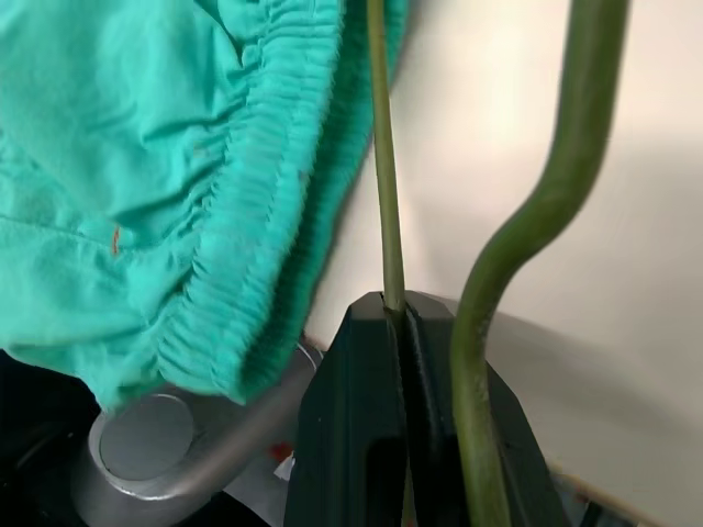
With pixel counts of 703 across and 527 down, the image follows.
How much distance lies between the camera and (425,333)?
0.071 meters

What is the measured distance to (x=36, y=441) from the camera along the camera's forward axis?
0.263 metres

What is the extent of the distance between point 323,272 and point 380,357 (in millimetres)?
43

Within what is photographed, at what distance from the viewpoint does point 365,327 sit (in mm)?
73

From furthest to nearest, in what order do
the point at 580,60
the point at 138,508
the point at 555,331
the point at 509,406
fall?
the point at 138,508
the point at 555,331
the point at 509,406
the point at 580,60

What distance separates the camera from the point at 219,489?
28.2cm

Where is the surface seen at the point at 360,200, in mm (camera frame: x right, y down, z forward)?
(4, -15, 105)

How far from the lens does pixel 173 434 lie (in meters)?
0.266

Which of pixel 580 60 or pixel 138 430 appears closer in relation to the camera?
pixel 580 60

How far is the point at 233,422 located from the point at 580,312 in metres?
0.252

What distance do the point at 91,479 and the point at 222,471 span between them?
7.5 centimetres

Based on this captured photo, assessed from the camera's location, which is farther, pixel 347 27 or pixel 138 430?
pixel 138 430

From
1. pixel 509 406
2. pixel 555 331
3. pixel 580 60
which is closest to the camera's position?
pixel 580 60

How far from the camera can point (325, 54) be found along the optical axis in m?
0.095

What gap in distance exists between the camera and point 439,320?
7.4cm

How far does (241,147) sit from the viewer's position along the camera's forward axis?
3.88 inches

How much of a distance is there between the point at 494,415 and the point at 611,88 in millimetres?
44

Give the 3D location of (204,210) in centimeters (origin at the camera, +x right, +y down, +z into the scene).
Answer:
(-3.3, -1.2, 10.0)

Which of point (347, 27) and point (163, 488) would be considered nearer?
point (347, 27)

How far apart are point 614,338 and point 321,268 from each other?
64mm

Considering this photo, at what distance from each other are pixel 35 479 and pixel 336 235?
27.9 centimetres

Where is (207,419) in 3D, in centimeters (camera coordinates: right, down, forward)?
(-9.0, 10.1, 27.7)

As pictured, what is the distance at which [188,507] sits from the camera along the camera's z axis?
26.8cm
